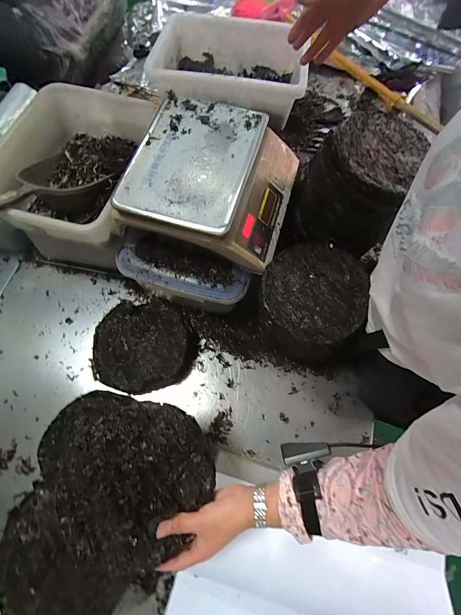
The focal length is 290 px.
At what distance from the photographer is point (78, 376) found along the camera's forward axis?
705mm

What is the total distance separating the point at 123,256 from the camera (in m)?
0.646

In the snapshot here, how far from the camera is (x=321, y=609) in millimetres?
520

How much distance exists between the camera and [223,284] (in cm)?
61.3

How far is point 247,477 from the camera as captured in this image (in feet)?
1.985

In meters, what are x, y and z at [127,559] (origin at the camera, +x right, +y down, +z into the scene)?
(-0.138, 0.338, 0.382)

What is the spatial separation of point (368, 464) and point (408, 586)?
380mm

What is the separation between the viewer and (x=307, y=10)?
1.498 ft

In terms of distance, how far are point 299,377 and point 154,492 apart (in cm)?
43.3

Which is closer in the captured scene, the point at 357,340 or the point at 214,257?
the point at 357,340

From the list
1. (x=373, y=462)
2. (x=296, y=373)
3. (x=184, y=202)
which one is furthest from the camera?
(x=296, y=373)

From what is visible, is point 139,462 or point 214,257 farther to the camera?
point 214,257

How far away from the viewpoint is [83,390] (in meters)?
0.694

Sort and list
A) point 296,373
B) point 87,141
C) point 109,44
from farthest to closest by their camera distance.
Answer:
1. point 109,44
2. point 87,141
3. point 296,373

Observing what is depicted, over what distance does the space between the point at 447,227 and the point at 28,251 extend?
0.942m

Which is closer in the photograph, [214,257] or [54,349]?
[214,257]

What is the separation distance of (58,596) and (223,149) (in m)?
0.848

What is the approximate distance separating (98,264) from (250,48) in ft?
2.459

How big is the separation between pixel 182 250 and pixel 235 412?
0.396m

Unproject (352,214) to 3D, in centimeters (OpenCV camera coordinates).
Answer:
(23.7, -18.1, 56.4)

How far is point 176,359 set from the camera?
0.650 meters

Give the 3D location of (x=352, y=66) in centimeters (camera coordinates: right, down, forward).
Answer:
(38.1, -75.3, 91.2)

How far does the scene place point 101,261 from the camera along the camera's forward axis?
774 millimetres
